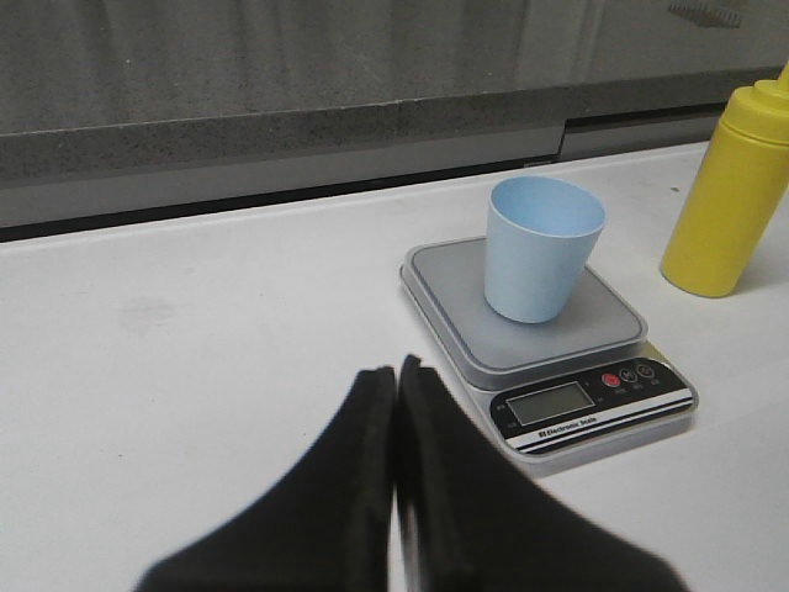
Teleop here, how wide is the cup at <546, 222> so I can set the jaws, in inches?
2.5 in
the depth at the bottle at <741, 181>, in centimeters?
45.5 cm
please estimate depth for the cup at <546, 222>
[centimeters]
43.0 cm
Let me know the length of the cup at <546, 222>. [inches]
4.0 in
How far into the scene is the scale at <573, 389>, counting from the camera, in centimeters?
39.7 cm
